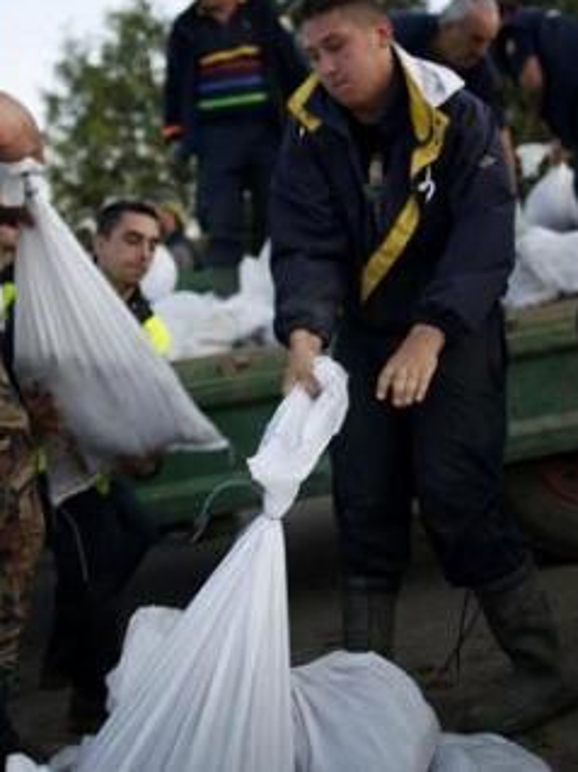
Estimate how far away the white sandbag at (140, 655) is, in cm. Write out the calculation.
Opposite edges: (181, 609), (109, 713)
True span ~ 24.6 cm
Span in the image = sqrt((181 - 109)**2 + (713 - 609)**2) = 126 px
Focal length ~ 1050 px
Depth = focal length * true span / span in the image = 1050 * 24.6 / 126 = 205.0 cm
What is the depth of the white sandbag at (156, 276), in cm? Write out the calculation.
Opposite edges: (171, 253), (151, 301)
True span ~ 24.2 cm
Span in the image = sqrt((171 - 151)**2 + (301 - 253)**2) = 52 px
Depth = focal length * true span / span in the image = 1050 * 24.2 / 52 = 488.7 cm
